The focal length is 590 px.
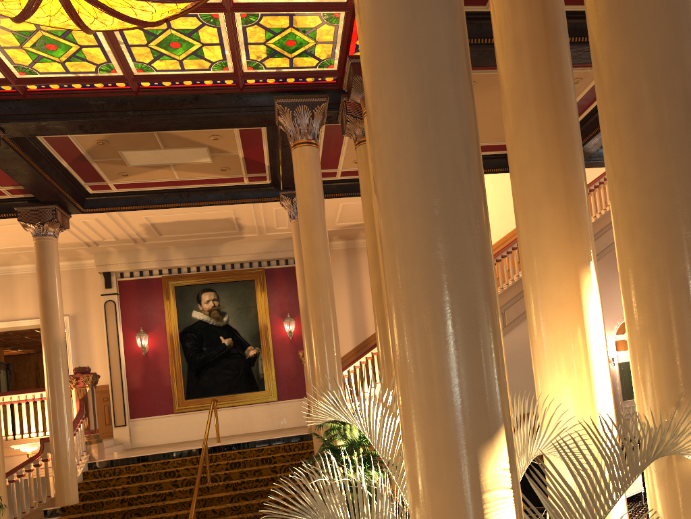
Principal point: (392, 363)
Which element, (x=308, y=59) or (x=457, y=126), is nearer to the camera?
(x=457, y=126)

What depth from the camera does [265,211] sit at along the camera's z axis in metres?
12.7

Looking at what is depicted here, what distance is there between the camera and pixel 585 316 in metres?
2.66

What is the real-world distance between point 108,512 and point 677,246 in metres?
9.58

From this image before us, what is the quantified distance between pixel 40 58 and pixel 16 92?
847mm

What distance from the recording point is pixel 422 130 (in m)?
1.71

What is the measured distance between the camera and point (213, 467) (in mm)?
10474

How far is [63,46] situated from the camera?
6200 mm

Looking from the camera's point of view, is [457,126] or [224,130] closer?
[457,126]

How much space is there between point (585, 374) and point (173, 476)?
9.22 m

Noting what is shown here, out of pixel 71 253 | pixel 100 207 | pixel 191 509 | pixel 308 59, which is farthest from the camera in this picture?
pixel 71 253

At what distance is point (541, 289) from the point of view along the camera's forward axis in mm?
2711

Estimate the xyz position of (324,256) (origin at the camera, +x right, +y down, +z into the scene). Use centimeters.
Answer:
(-86, -134, 732)

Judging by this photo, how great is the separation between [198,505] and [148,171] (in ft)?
18.2

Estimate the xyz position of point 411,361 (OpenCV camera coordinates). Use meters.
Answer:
(0.06, -0.01, 1.73)

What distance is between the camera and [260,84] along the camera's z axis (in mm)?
7399

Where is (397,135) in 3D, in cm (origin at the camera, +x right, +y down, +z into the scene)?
(1, -68, 174)

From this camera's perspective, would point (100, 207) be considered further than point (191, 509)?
Yes

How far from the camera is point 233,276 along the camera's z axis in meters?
15.0

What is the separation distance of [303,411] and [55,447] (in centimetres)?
641

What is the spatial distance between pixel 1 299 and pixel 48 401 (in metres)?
6.49

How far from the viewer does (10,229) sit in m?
11.8

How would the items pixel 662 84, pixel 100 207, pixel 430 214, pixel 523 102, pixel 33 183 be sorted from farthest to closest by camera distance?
1. pixel 100 207
2. pixel 33 183
3. pixel 523 102
4. pixel 662 84
5. pixel 430 214
